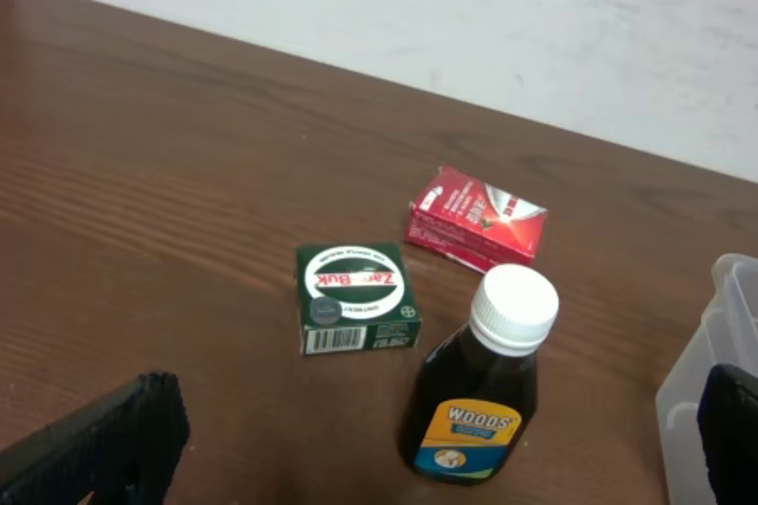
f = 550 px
How far must the end effector move forward until its tips are level with the white cap? (in millimetres) Roughly is fine.
=> about 89 mm
How far must the end effector move forward until its tips are level with the green Zam-Buk box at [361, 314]? (in millimetres) Roughly is fine.
=> about 162 mm
sideways offset the green Zam-Buk box vs gripper
(in millimetres) Roughly is fine.
=> 36 mm left
Do you need to move left to be aligned with the white cap?
=> no
